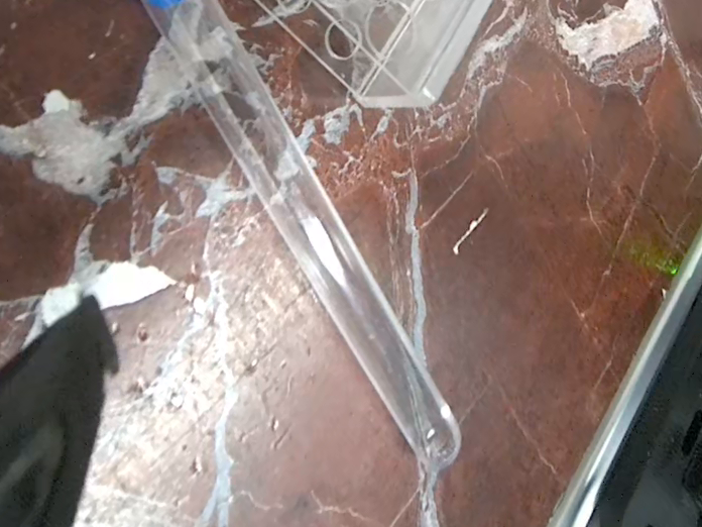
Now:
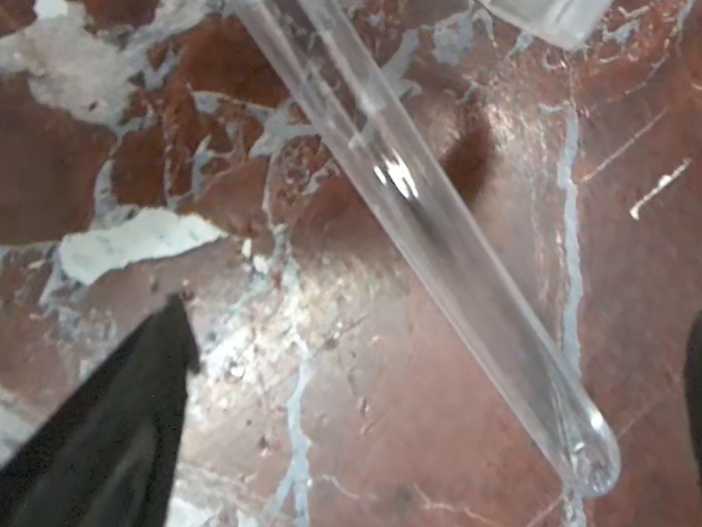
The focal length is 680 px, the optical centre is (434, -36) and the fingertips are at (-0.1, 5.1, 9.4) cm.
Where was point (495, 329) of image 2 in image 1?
[372, 344]
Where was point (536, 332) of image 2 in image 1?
[403, 343]
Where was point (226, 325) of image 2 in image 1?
[170, 360]
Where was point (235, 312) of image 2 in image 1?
[178, 348]
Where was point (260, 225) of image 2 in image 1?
[200, 273]
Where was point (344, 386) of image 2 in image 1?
[259, 406]
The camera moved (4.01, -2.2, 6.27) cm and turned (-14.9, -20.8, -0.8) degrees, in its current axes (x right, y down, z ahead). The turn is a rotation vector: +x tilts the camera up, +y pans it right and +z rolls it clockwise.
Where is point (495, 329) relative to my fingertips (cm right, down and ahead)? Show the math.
Same point in image 1: (372, 344)
Lens distortion: small
With the camera's turn undone = (372, 344) rotated by (14.9, 20.8, 0.8) degrees = (615, 145)
Parallax in y = 145 - 329 = -184 px
Pixels from centre = 145 - (-36) = 181 px
Depth = (focal length * move down - pixels from centre * move ahead) / parallax = (680 * (-2.2) - 181 * 6.27) / (-184) = (-1496 - 1134.87) / (-184) = -2630.87 / (-184) = 14.3 cm
Right of the camera ≈ 1.3 cm
Down from the camera ≈ 7.2 cm
Offset = (right, down, depth) - fingertips = (1.3, 7.2, 14.3) - (-0.1, 5.1, 9.4) = (1.4, 2.1, 4.9) cm
Would the fingertips close on that exact spot? no
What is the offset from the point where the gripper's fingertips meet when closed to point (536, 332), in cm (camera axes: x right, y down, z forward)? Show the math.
Same point in image 1: (403, 343)
Lens distortion: small
With the camera's turn undone = (403, 343) rotated by (14.9, 20.8, 0.8) degrees = (645, 148)
Parallax in y = 148 - 332 = -184 px
Pixels from centre = 148 - (-36) = 184 px
Depth = (focal length * move down - pixels from centre * move ahead) / parallax = (680 * (-2.2) - 184 * 6.27) / (-184) = (-1496 - 1153.68) / (-184) = -2649.68 / (-184) = 14.4 cm
Right of the camera ≈ 2.2 cm
Down from the camera ≈ 7.3 cm
Offset = (right, down, depth) - fingertips = (2.2, 7.3, 14.4) - (-0.1, 5.1, 9.4) = (2.3, 2.2, 5.0) cm
Would the fingertips close on that exact spot? no
